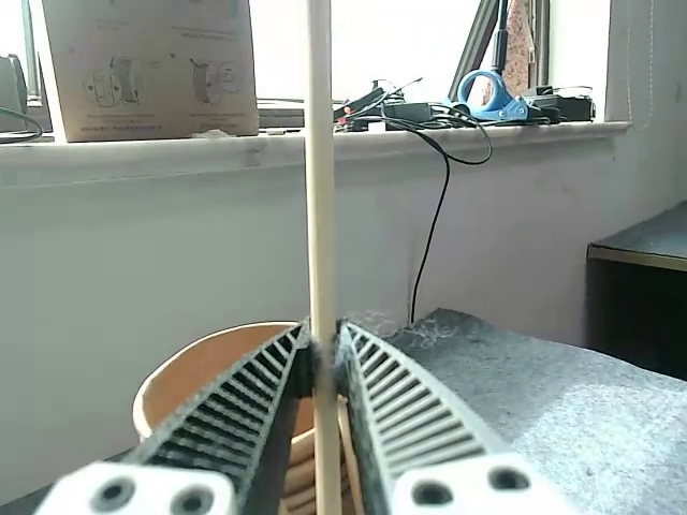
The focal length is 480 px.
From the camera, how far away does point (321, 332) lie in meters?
0.130

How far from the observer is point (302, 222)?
2.012 feet

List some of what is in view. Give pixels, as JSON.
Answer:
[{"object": "stick", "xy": [320, 161]}, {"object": "paper cup", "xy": [199, 370]}]

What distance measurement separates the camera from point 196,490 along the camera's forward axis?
0.073m

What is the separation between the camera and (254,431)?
94 millimetres

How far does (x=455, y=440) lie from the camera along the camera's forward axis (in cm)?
8.7

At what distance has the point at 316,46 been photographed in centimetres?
11.8

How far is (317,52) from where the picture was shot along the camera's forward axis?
119 millimetres

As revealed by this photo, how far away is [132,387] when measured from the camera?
20.21 inches
